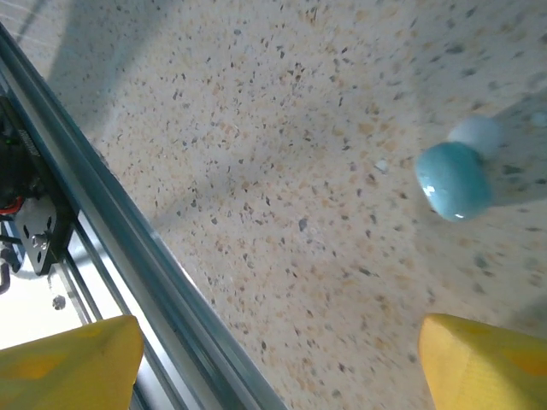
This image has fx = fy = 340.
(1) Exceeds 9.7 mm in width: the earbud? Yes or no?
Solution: Yes.
